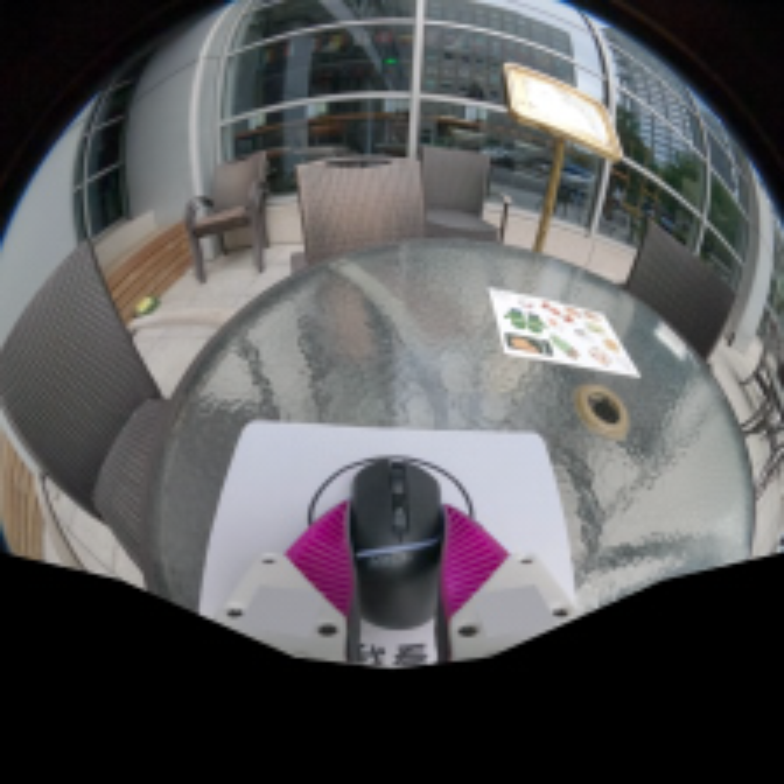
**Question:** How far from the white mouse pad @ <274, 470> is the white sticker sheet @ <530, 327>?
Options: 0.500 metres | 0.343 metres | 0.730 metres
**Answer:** 0.343 metres

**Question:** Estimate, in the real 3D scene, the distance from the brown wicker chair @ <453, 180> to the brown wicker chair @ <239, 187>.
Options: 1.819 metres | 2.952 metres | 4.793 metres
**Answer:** 1.819 metres

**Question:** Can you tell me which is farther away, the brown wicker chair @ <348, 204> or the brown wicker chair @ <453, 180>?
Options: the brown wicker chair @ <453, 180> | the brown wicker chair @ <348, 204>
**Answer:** the brown wicker chair @ <453, 180>

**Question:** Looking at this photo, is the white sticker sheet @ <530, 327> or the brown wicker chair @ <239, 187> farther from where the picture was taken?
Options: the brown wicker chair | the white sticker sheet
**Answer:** the brown wicker chair

